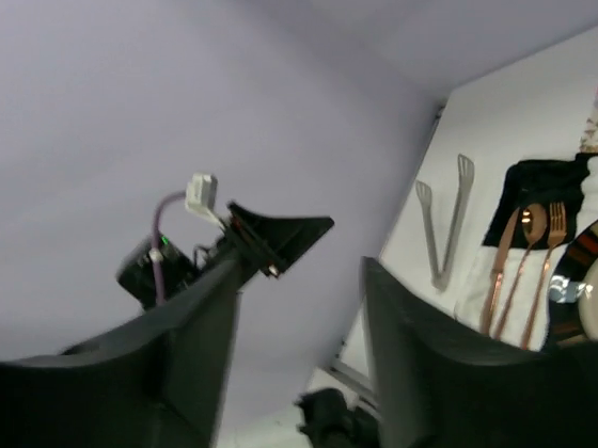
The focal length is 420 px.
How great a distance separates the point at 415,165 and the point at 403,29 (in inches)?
12.53

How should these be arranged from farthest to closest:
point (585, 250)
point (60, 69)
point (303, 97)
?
point (303, 97), point (60, 69), point (585, 250)

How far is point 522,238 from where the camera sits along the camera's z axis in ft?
1.948

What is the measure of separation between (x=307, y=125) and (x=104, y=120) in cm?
41.1

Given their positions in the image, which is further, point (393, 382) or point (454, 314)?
point (454, 314)

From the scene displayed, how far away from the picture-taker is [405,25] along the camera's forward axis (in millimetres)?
886

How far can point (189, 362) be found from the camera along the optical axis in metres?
0.091

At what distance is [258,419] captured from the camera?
886 mm

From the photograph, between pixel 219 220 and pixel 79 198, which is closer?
pixel 219 220

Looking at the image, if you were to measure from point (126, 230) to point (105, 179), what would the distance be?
0.337ft

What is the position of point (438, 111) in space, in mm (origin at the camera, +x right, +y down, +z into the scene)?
(359, -291, 1068)

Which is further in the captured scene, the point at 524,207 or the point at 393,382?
the point at 524,207

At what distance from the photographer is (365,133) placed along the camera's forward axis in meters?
0.995

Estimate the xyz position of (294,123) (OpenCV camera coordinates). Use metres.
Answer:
(-0.010, -0.224, 0.933)

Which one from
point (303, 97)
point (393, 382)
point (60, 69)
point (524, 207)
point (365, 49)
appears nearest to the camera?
point (393, 382)

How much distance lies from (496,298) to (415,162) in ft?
1.717

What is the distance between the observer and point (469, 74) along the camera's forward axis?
3.067 ft

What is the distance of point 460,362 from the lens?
60 millimetres

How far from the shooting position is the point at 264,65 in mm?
911

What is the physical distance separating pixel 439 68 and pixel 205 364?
1.011 metres

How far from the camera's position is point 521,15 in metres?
0.735

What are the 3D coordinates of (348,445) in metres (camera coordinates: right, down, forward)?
(0.069, 0.309, 0.588)

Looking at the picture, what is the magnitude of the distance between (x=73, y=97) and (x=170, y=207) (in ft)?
0.866
